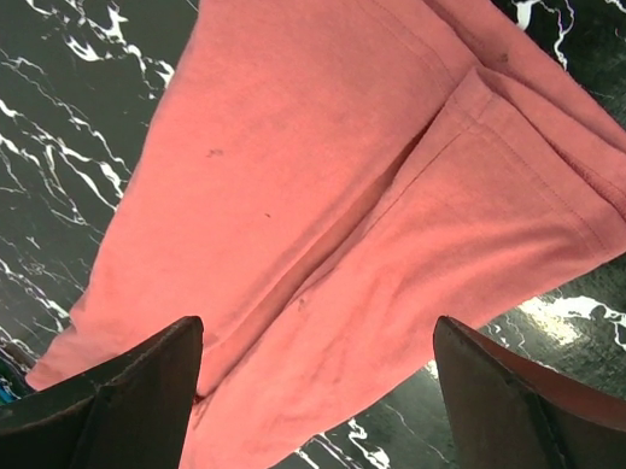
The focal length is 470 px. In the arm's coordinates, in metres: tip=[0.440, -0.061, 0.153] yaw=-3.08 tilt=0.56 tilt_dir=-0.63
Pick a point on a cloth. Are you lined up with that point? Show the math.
Cloth: pixel (369, 164)
Where the gripper would land: (427, 188)
Gap right in the image: about -0.035 m
Gap up in the image: about 0.007 m
Image right, in the arm's axes = (cos(yaw), sin(yaw)) = (cos(-3.08), sin(-3.08)) = (-0.998, -0.062)
Image up, in the arm's axes = (-sin(yaw), cos(yaw)) = (0.062, -0.998)
Move = gap right * image right + gap up * image up = -0.035 * (-0.998, -0.062) + 0.007 * (0.062, -0.998) = (0.035, -0.005) m
New position = tip + move = (0.440, -0.061) + (0.035, -0.005) = (0.475, -0.066) m
Length of the move = sqrt(0.035^2 + (-0.005)^2) = 0.035 m
Lined up (within 0.02 m)? 0.035 >= 0.02, so no
